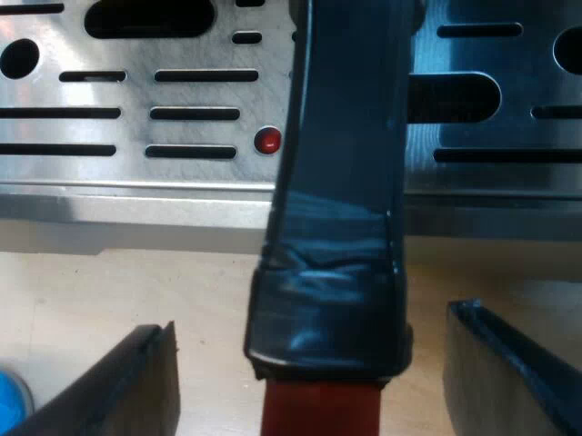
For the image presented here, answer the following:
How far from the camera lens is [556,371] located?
0.08 m

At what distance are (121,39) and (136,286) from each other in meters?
0.11

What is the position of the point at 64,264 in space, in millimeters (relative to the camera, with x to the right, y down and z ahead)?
(-116, 18, 276)

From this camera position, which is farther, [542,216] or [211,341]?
[211,341]

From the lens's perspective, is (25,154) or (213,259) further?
(213,259)

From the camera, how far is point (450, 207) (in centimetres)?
19.5

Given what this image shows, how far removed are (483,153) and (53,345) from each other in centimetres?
21.3

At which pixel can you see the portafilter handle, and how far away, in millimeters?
(341, 163), 95 millimeters

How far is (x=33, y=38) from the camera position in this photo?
0.774 feet

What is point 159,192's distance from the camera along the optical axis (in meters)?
0.21

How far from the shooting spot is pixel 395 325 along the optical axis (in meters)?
0.09

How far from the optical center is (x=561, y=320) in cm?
23.5

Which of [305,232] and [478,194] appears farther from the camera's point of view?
[478,194]

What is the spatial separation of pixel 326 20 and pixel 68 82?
165 millimetres

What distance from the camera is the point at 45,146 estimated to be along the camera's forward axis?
0.23 m

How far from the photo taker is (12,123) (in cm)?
22.9

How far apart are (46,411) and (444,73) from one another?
176mm

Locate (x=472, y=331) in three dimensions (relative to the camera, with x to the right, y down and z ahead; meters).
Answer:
(0.032, 0.019, 0.102)
